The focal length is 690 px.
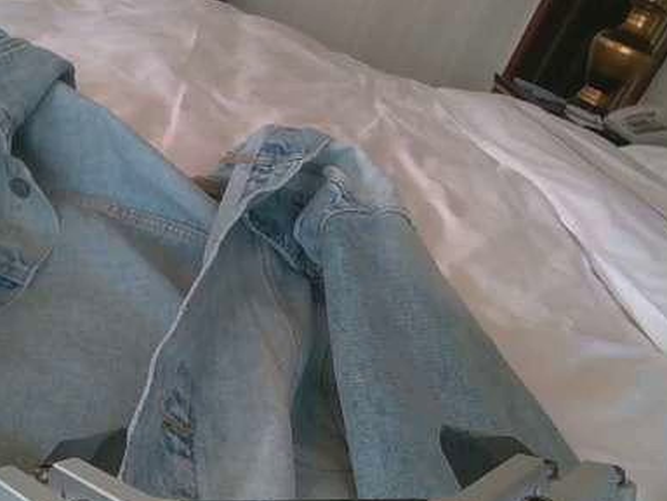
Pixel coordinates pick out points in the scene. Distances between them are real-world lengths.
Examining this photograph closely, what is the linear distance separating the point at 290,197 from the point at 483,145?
3.109 ft

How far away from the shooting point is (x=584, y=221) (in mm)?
1053

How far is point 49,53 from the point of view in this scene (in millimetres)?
550

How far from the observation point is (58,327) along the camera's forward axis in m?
0.410

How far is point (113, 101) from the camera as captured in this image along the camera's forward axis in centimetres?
78.6

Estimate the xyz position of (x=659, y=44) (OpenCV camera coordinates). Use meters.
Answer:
(1.190, -0.756, 2.715)

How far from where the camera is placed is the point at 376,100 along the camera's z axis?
4.671ft

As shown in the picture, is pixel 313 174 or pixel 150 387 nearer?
pixel 150 387

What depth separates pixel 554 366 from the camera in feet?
2.186

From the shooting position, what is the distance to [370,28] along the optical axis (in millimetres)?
3804

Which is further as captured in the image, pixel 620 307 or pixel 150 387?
pixel 620 307

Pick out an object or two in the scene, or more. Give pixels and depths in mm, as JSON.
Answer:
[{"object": "clothes", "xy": [40, 258], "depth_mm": 462}]

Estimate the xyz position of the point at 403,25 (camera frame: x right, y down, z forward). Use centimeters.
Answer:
(36.9, -121.1, 382.3)

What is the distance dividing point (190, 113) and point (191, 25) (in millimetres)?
502

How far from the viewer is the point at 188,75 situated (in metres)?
0.980

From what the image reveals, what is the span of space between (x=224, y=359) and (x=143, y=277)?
0.126 m

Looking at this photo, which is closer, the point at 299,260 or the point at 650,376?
the point at 299,260

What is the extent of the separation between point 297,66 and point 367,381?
109.3cm
